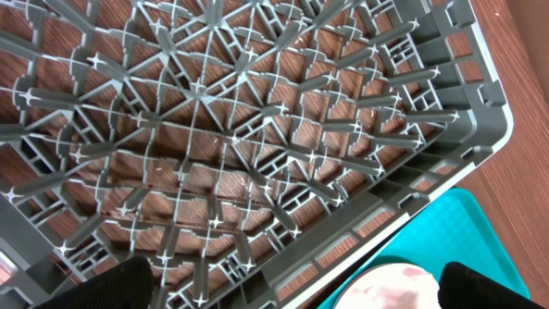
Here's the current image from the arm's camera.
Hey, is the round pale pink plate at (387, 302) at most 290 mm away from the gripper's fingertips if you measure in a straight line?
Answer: No.
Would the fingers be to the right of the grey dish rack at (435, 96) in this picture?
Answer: No.
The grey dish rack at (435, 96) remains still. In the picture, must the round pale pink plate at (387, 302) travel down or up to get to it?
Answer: Up.
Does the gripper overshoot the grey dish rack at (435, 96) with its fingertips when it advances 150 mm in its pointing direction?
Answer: No.
